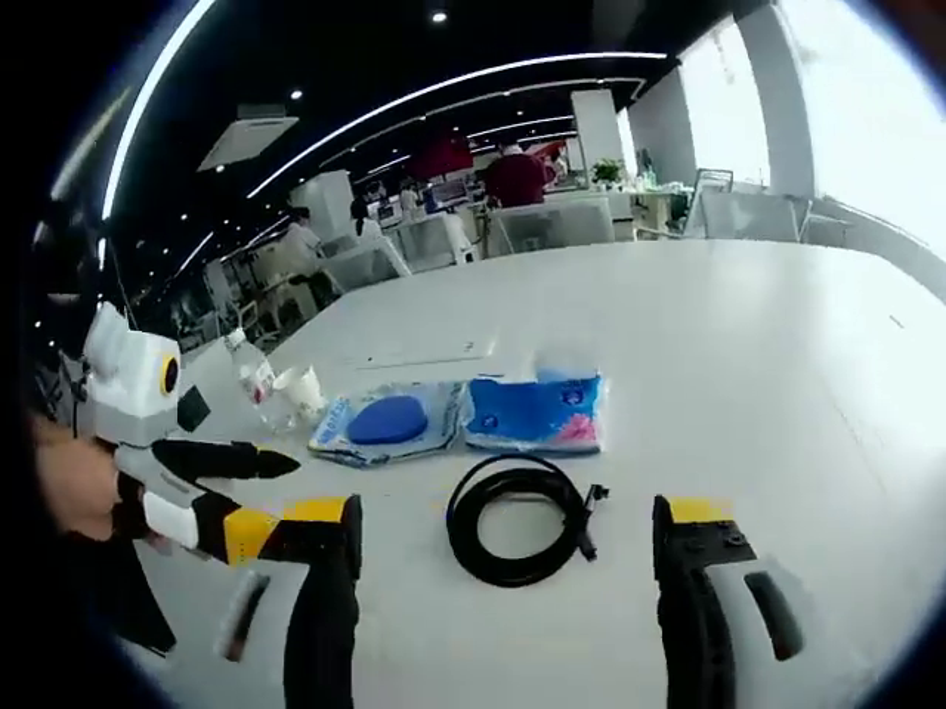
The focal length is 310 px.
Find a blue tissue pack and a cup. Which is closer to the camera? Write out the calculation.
Blue tissue pack: at (534, 417), depth ≈ 30.5 cm
Cup: at (297, 383), depth ≈ 37.0 cm
Compare the depths: 30.5 < 37.0
Answer: blue tissue pack
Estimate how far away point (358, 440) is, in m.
0.353
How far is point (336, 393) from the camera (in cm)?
48.9
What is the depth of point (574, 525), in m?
0.212
